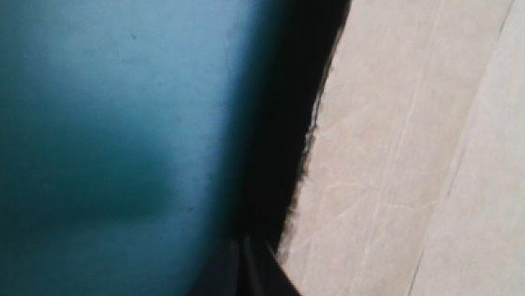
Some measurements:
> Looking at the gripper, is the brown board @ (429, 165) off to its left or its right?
The brown board @ (429, 165)? right.
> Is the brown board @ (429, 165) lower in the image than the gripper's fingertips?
No.
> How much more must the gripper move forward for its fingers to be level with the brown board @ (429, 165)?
Around 3.1 inches to go.
